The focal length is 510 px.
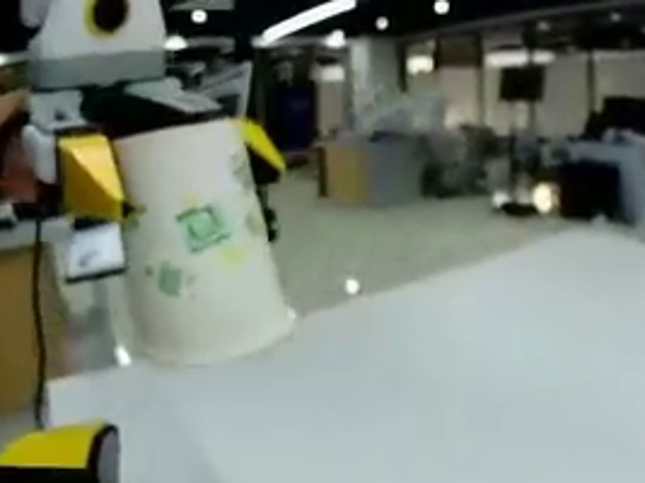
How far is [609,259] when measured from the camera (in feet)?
3.10

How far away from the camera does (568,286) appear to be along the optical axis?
2.741ft

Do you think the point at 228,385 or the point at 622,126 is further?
the point at 622,126

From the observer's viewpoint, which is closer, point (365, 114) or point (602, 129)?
point (602, 129)

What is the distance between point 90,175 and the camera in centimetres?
17.1

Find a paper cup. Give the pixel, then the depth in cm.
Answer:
(199, 247), 18.0 cm

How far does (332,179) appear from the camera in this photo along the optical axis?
5.91m

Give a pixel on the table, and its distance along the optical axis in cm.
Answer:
(578, 421), 45.8 cm

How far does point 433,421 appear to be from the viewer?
1.655 feet

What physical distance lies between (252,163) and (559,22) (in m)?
6.14

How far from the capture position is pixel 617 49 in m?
4.82

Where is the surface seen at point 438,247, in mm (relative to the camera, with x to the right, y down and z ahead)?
(939, 52, 4096)

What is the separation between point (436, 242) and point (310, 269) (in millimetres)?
1120

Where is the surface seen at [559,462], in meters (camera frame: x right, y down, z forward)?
(0.208, 0.208, 0.404)

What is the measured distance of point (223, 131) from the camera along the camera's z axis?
7.35 inches

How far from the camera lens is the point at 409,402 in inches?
21.63

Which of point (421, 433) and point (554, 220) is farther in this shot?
point (554, 220)

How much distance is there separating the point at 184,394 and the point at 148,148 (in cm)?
49.2

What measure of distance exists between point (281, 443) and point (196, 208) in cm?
38.1
